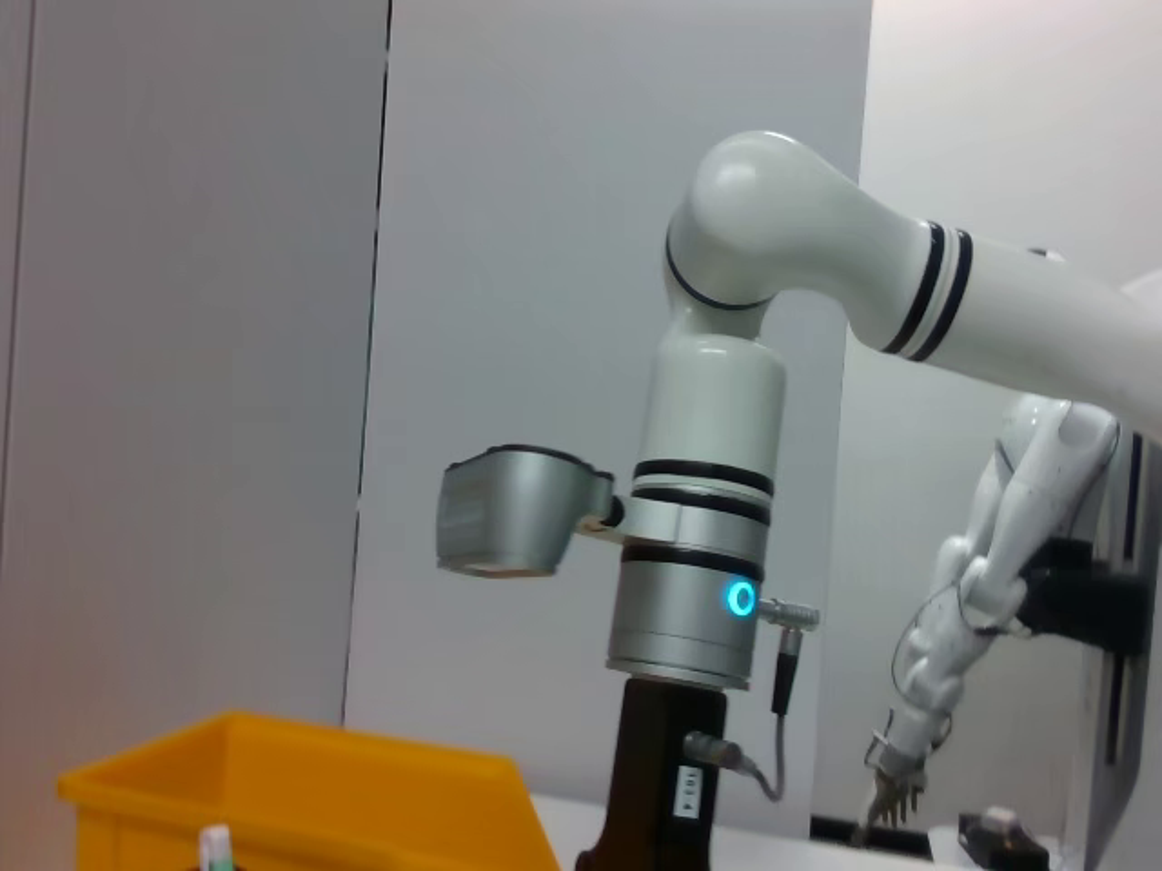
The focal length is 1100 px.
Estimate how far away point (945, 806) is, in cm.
257.2
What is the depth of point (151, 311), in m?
0.661
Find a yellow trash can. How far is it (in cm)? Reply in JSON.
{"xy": [309, 804], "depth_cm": 63.0}
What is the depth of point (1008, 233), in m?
2.481
